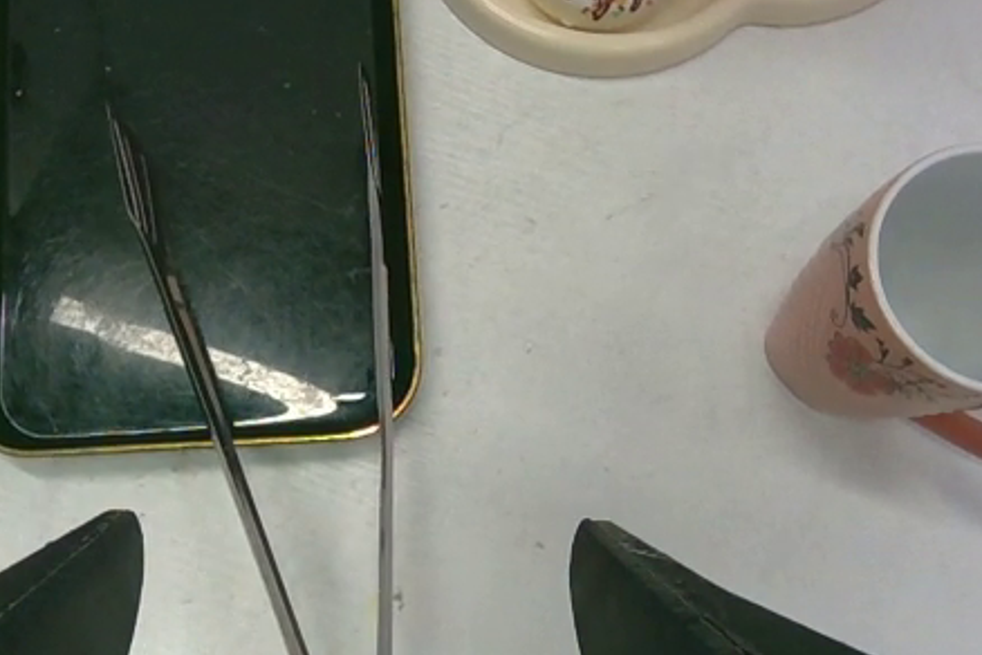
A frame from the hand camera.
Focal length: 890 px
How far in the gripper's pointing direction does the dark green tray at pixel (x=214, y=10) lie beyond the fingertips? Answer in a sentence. Looking down the gripper's axis, the fingertips are behind the dark green tray by 12.2 inches.
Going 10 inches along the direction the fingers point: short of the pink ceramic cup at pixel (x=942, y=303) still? no
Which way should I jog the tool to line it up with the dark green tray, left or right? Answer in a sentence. Measured against the claw, the dark green tray lies left.
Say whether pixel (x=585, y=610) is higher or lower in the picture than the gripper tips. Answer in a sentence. Pixel (x=585, y=610) is lower in the picture.
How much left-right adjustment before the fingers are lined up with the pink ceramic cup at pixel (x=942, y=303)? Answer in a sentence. Centering the tool tip on the pink ceramic cup at pixel (x=942, y=303) calls for a sideways translation of 8.7 inches to the right.
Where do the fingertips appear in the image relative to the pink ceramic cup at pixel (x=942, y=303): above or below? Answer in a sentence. In the image, the fingertips are below the pink ceramic cup at pixel (x=942, y=303).
